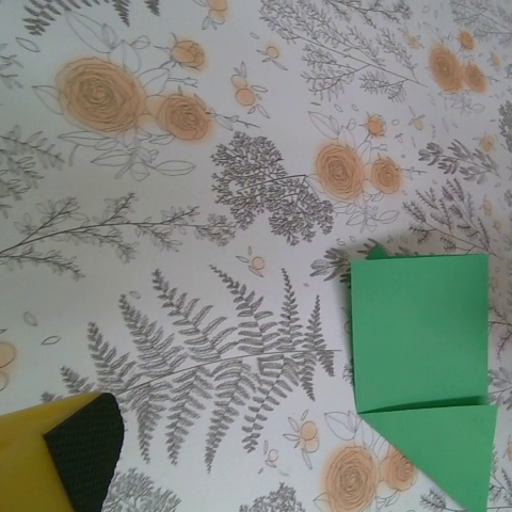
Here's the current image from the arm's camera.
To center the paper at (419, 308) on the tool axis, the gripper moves 64 millimetres right and 73 millimetres down.
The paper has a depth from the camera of 265 millimetres.
